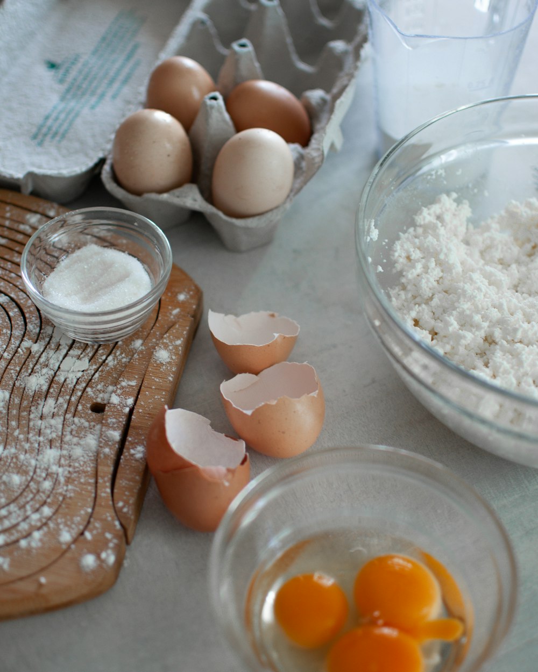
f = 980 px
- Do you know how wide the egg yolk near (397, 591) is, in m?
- Roughly 0.036 meters.
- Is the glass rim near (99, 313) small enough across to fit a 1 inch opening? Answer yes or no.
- no
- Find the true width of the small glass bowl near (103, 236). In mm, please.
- Around 78 millimeters across.
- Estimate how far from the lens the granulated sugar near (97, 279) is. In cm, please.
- About 50.0 centimeters from the camera.
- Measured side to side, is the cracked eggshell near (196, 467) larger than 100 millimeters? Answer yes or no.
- no
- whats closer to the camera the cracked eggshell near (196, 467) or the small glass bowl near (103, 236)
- Closer: the cracked eggshell
